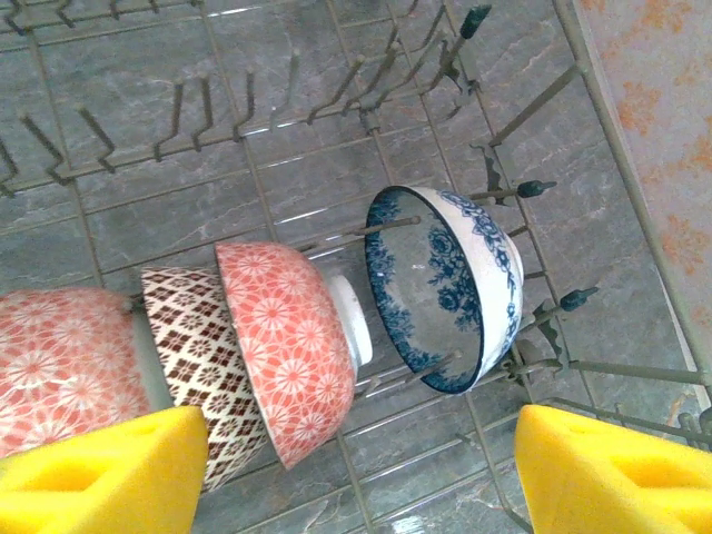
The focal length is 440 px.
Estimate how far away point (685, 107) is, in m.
0.386
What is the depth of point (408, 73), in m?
0.362
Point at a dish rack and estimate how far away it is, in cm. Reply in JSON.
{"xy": [404, 80], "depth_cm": 36.1}
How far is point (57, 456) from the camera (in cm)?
7.0
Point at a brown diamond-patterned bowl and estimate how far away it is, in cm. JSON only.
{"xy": [191, 328], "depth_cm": 18.3}
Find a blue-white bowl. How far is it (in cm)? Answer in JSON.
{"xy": [446, 273], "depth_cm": 28.2}
